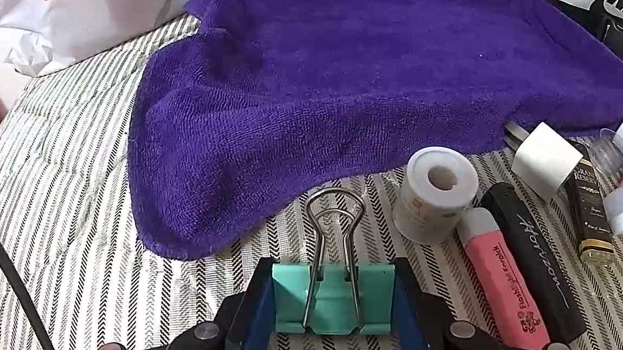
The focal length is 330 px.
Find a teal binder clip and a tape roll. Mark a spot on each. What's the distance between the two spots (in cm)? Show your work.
Teal binder clip: at (333, 297), depth ≈ 10.8 cm
Tape roll: at (439, 194), depth ≈ 11.5 cm
Gap in the image plane ≈ 5.1 cm
Depth gap = 11.5 - 10.8 = 0.7 cm
Distance = sqrt(gap in the image plane^2 + depth gap^2) = sqrt(5.1^2 + 0.7^2) = 5.1 cm
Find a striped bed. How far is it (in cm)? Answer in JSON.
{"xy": [68, 240], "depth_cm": 13.0}
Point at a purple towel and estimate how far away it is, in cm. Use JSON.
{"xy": [339, 67], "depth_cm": 20.7}
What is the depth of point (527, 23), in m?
0.28
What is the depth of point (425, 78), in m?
0.20
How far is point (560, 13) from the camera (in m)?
0.25
